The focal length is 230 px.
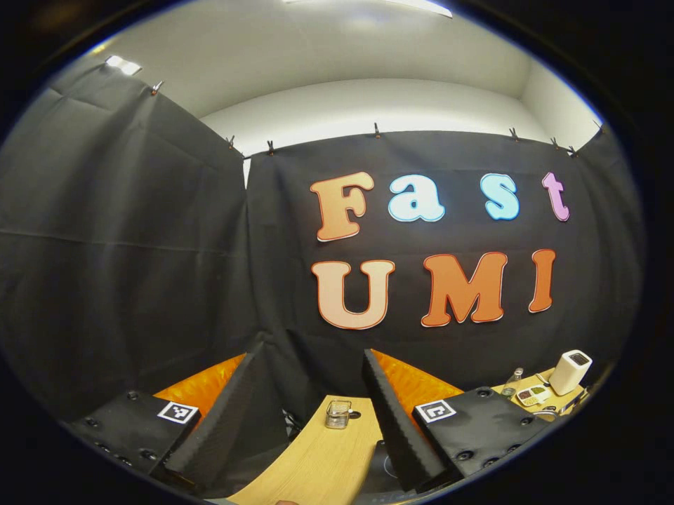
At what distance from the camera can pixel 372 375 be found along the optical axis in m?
0.114

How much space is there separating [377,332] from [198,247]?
2.497 feet

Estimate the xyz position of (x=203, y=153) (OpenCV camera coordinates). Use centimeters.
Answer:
(-52.8, -46.9, 71.3)

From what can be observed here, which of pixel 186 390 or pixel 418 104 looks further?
pixel 418 104

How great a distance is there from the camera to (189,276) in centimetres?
60.7

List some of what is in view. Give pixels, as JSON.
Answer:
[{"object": "induction cooktop", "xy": [378, 466]}, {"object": "small wire holder", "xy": [338, 414]}, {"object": "white boxy appliance", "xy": [569, 372]}, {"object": "wooden table", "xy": [314, 463]}]

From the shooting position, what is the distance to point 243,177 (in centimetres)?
107.3

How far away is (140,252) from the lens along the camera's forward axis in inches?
16.55

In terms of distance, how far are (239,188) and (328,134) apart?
0.617m

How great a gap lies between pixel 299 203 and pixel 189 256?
0.555 metres

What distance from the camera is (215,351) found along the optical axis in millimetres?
652

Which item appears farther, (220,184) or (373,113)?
(373,113)

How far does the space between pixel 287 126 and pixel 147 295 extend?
2656 mm

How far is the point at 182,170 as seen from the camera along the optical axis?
59.2 cm

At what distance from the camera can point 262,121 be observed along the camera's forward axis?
95.34 inches

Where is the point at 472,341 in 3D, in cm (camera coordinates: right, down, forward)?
(55.6, 39.6, 71.8)

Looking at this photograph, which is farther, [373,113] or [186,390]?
[373,113]

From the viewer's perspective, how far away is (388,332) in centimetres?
80.8
